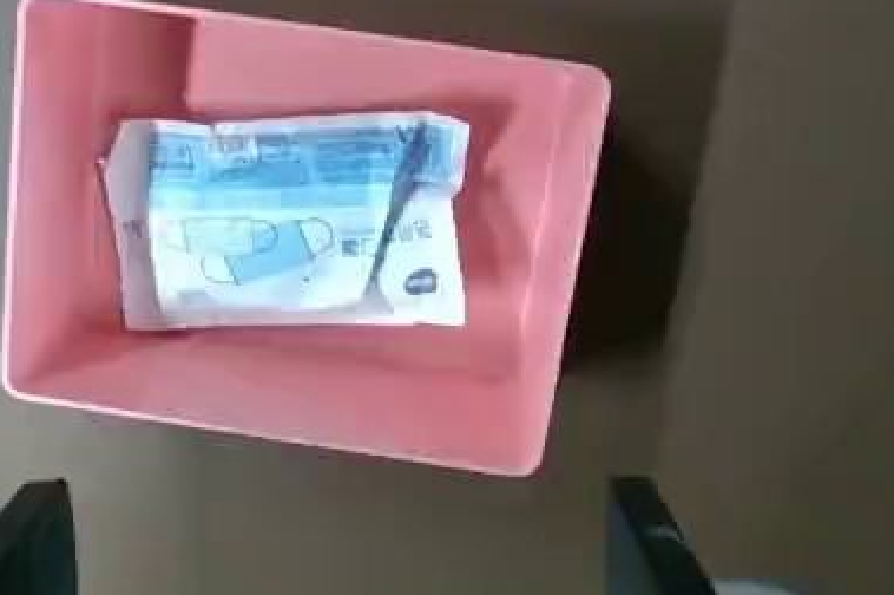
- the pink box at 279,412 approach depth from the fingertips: 0.385m.
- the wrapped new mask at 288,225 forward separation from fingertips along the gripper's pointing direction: 0.427m.
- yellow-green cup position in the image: Not visible.
